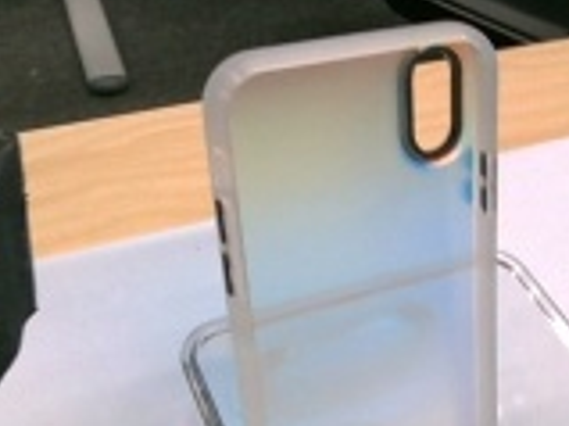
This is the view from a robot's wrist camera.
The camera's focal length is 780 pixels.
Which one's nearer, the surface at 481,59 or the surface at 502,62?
the surface at 481,59
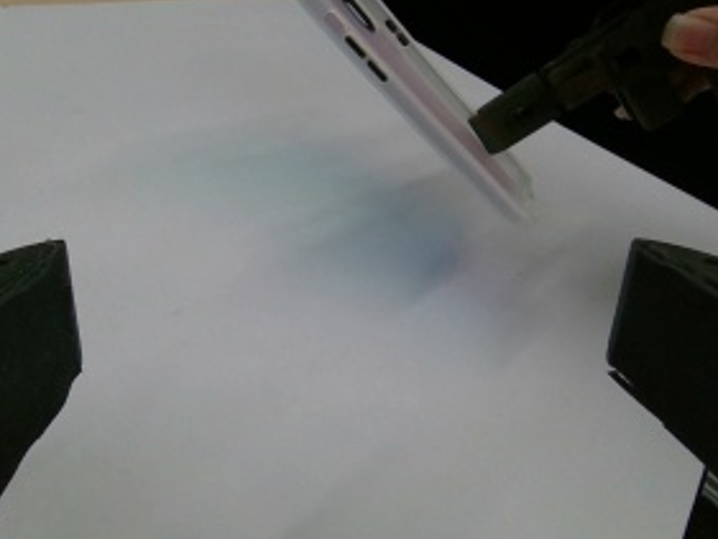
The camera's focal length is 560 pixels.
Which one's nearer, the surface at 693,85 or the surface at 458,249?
the surface at 693,85
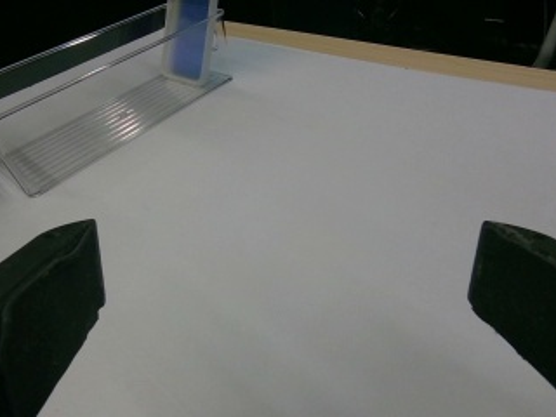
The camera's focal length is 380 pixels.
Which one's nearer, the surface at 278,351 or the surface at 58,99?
the surface at 278,351
